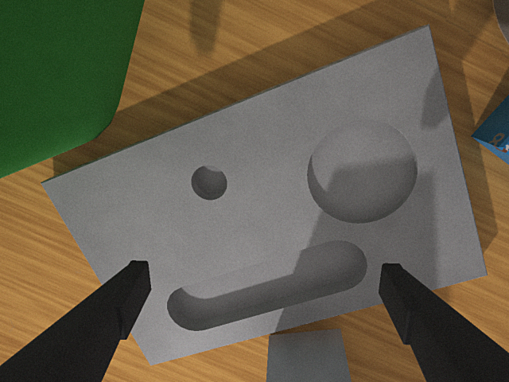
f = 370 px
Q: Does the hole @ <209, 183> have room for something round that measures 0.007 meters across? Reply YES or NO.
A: YES
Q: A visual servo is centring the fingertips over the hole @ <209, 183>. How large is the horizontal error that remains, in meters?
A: 0.032
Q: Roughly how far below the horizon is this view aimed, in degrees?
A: 70
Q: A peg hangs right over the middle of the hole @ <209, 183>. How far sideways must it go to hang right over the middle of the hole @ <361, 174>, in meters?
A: 0.059
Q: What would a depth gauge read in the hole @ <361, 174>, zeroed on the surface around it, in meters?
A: 0.004
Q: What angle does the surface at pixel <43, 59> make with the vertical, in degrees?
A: 0
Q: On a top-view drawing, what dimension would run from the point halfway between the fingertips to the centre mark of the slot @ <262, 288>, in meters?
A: 0.026
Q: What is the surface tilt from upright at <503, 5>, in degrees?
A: 0
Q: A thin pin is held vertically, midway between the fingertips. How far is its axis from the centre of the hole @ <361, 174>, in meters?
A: 0.044
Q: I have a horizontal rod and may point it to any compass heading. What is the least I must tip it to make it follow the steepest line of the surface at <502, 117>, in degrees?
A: 90
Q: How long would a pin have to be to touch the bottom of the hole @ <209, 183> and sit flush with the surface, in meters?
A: 0.006
